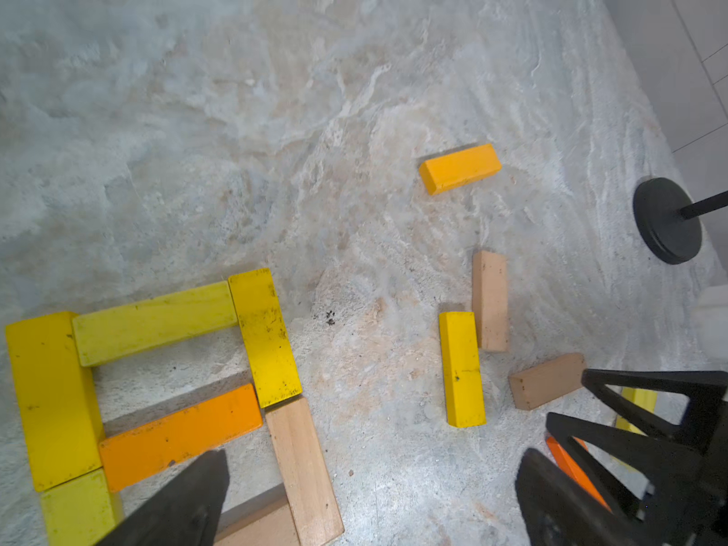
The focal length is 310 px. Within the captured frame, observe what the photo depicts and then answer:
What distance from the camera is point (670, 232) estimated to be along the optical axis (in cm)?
38.7

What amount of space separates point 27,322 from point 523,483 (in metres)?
0.26

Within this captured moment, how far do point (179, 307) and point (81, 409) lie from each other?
70 mm

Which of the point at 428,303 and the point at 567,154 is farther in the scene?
the point at 567,154

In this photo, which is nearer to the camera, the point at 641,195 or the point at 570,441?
the point at 570,441

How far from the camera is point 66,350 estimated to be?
179mm

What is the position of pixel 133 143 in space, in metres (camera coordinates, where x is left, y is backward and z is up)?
(0.169, -0.232, 0.089)

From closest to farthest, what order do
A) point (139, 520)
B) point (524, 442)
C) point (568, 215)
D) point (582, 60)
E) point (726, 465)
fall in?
point (139, 520)
point (726, 465)
point (524, 442)
point (568, 215)
point (582, 60)

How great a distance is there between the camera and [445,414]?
0.826 ft

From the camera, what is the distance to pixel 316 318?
0.24m

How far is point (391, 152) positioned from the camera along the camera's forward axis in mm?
302

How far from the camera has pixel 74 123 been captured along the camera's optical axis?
0.733ft

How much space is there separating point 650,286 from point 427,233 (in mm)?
318

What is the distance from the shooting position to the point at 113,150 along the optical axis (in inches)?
8.94

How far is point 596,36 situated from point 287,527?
69.5 centimetres

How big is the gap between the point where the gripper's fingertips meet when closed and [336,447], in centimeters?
14.5

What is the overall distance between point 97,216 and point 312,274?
0.15 metres

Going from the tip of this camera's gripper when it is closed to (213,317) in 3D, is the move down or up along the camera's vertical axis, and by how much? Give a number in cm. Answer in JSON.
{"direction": "up", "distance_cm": 2.6}

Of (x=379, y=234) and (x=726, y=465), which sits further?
(x=379, y=234)

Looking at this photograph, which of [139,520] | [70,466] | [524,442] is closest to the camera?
[139,520]

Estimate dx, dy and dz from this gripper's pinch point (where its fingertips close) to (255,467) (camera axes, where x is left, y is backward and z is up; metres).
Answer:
(0.075, -0.110, -0.069)

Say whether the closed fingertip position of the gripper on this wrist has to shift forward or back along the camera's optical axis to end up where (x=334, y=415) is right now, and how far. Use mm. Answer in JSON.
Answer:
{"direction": "forward", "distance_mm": 133}

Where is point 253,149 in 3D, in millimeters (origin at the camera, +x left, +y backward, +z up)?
(91, -259, 95)

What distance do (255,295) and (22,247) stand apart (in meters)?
0.14

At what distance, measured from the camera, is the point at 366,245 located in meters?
0.27

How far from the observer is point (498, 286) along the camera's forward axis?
0.938 ft

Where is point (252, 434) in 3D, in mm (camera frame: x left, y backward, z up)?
(76, -207, -104)
